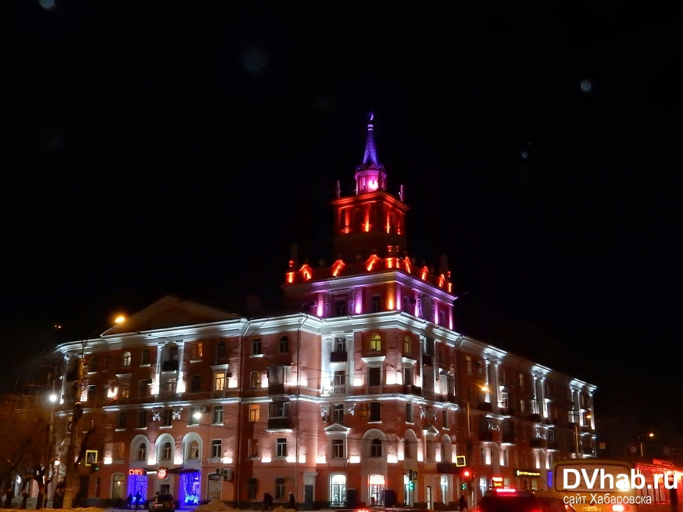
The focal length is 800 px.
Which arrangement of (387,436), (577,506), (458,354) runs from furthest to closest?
(458,354) → (387,436) → (577,506)

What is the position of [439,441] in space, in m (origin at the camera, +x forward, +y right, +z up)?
(67.75, 8.31, -15.73)

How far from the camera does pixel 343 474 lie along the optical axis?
63156mm

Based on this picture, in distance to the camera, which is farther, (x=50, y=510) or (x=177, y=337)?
(x=177, y=337)

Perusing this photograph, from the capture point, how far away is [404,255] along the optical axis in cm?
6894

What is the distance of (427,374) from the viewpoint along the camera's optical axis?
67.7m

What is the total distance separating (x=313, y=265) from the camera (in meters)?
72.6

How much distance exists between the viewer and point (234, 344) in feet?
225

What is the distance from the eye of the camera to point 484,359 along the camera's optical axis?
7812cm

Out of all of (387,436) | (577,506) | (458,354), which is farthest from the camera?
(458,354)

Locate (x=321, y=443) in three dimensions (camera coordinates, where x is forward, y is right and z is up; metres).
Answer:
(64.88, -1.59, -15.20)

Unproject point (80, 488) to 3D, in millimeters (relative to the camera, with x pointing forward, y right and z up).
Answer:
(71938, -23453, -20947)

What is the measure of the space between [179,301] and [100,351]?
11.6 meters

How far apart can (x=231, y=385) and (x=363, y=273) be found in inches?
572

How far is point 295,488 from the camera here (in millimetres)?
61938

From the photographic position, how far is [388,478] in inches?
2406

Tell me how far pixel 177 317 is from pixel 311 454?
18003 mm

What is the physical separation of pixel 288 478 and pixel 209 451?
7.97 m

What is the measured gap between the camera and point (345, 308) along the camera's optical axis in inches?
2704

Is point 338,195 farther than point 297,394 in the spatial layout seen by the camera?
Yes

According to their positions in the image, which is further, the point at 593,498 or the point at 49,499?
the point at 49,499

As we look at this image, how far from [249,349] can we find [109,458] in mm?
16888

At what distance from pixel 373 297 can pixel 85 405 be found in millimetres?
30082
